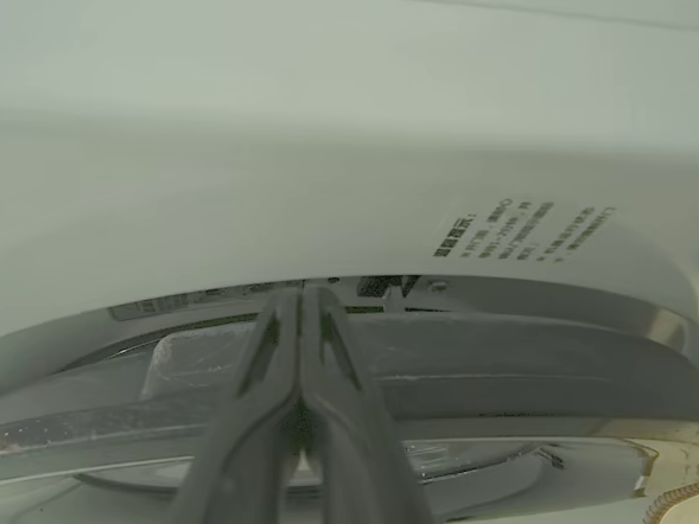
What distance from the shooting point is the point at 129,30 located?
106 mm

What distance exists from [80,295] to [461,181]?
4.01 inches

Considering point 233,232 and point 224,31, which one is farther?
point 233,232

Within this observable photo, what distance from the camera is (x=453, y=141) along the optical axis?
126 mm

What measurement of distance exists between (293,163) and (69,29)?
50 millimetres

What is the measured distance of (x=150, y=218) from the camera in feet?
0.44

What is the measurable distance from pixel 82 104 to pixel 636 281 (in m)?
0.16

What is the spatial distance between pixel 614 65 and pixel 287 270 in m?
0.09

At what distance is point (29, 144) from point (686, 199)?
154mm

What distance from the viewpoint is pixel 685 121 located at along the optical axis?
143 millimetres

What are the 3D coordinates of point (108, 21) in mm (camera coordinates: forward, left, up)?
(106, 45, 45)

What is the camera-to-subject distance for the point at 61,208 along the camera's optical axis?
0.415 ft

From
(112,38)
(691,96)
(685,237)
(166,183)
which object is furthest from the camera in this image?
(685,237)

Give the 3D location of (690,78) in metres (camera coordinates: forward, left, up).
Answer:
(0.150, -0.084, 0.046)

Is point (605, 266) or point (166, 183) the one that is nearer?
point (166, 183)

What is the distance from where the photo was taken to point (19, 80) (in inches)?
3.94

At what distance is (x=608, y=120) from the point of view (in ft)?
0.44

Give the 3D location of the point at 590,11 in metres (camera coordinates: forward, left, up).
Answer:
(0.148, -0.060, 0.063)

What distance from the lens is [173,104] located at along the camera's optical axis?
10.9cm

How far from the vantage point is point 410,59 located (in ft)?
0.41

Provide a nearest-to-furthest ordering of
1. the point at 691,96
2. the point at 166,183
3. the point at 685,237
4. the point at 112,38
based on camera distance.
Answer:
the point at 112,38 < the point at 166,183 < the point at 691,96 < the point at 685,237

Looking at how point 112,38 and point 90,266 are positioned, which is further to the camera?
point 90,266

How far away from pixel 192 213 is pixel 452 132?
0.06 metres
